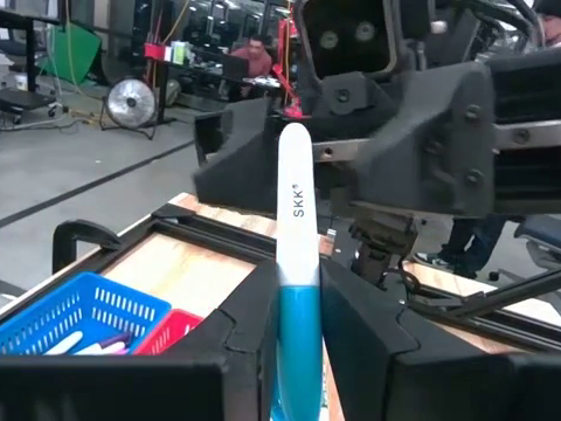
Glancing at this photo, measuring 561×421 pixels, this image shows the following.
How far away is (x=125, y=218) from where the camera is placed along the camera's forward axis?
7.910ft

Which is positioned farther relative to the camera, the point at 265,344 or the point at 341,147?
the point at 341,147

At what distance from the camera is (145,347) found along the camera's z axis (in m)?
0.34

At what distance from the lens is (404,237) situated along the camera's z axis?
0.54 metres

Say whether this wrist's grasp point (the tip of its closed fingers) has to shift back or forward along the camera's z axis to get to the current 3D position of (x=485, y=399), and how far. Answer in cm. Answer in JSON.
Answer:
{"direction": "back", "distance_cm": 7.0}

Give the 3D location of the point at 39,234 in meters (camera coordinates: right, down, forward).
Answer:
(-1.335, 0.132, 2.028)

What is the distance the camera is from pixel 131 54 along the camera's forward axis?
181.75 inches

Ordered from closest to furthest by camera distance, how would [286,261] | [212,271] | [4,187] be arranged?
[286,261]
[212,271]
[4,187]

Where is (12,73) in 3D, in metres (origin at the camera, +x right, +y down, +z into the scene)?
(-2.976, -1.524, 4.060)

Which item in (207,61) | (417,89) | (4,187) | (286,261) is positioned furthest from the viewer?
(207,61)

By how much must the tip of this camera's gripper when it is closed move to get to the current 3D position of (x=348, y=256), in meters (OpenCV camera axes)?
(0.111, 0.059, 0.546)

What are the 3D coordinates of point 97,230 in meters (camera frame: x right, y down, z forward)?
(-0.260, 0.029, 0.527)

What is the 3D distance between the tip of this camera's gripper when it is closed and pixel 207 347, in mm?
53

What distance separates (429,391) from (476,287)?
2.470ft

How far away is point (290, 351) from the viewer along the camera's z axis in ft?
0.31

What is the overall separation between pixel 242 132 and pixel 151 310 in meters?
0.30

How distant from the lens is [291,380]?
0.09 metres

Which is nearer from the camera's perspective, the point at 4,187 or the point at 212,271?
the point at 212,271

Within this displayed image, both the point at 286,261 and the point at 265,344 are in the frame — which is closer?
the point at 265,344

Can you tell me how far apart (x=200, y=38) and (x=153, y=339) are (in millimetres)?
4500

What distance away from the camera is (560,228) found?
2.21 metres

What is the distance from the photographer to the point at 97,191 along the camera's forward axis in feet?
8.76

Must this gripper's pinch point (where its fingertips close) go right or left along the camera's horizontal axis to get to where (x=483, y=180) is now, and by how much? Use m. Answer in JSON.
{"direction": "right", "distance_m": 0.070}

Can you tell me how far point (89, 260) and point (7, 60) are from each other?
15.017 ft

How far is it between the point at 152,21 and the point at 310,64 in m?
4.73

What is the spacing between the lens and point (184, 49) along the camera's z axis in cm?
394.1

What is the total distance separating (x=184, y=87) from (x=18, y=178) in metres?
2.73
